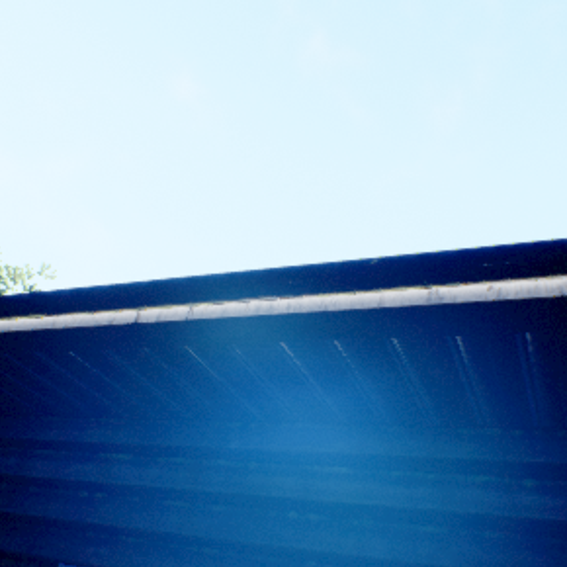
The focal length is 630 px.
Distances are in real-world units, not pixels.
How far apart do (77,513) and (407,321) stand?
2546 mm

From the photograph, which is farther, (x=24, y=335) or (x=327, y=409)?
(x=327, y=409)

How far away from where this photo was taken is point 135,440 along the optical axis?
3.72 metres

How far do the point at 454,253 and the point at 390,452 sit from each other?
1445mm

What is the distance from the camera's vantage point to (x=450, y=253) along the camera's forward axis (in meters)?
1.93

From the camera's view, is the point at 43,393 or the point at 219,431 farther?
the point at 43,393

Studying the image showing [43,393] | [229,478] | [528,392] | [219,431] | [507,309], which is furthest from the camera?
[43,393]

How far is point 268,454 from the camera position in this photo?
3.30m

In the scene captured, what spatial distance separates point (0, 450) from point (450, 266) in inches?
138

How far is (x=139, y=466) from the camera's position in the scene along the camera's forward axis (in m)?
3.59

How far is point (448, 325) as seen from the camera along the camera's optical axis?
6.73ft

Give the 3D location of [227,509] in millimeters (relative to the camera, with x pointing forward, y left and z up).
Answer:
(3195, 295, -1211)

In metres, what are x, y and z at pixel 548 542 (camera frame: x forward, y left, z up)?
(2.52, -1.11, -1.09)

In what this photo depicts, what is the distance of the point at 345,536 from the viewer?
113 inches

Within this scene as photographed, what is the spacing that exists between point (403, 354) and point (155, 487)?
5.81ft

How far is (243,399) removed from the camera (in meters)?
3.25

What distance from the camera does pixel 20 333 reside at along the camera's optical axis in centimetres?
279

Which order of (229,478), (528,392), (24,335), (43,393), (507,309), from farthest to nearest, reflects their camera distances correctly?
1. (43,393)
2. (229,478)
3. (24,335)
4. (528,392)
5. (507,309)

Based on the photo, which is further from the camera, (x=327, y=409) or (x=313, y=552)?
(x=327, y=409)

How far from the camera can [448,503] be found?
2.77 meters

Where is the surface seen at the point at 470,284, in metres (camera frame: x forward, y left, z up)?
(1.96, -0.58, -0.01)

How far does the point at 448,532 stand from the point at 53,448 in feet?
8.45

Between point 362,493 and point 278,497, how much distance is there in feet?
1.48
